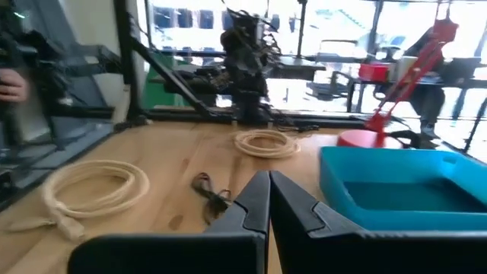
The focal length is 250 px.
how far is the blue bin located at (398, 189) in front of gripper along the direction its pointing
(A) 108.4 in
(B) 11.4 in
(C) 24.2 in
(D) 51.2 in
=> (B)
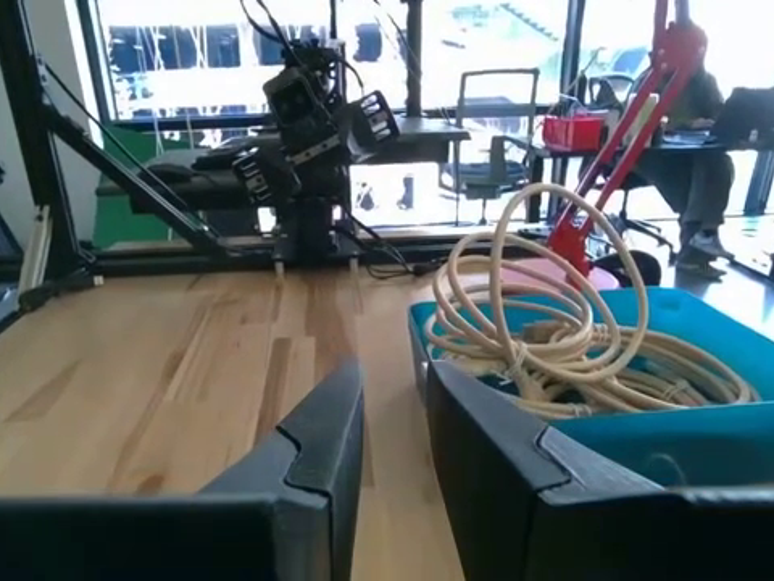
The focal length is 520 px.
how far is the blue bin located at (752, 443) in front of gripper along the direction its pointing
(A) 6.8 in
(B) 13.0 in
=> (A)
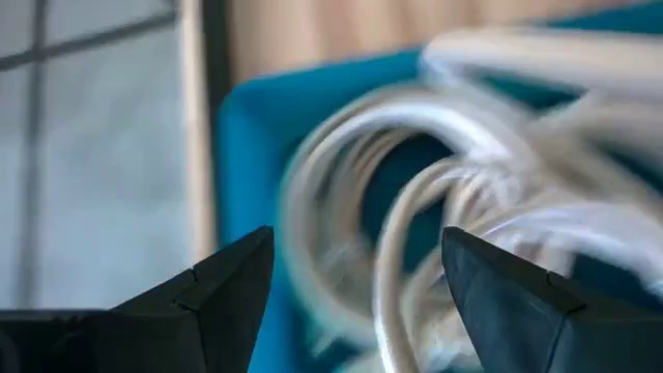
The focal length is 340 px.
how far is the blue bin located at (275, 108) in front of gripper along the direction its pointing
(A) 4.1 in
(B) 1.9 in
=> (A)
